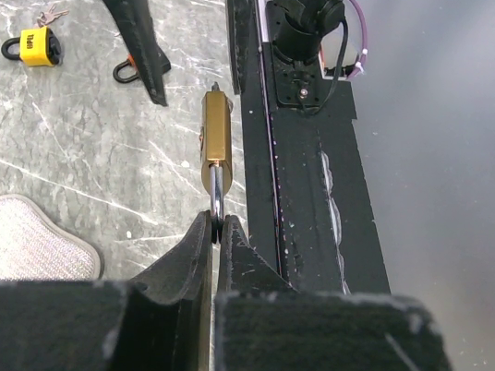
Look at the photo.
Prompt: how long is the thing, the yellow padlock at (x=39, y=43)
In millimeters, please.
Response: 73 mm

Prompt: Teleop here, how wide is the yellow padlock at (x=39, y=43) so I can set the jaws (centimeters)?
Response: 4.7 cm

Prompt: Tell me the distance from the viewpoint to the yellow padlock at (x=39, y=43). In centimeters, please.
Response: 45.3 cm

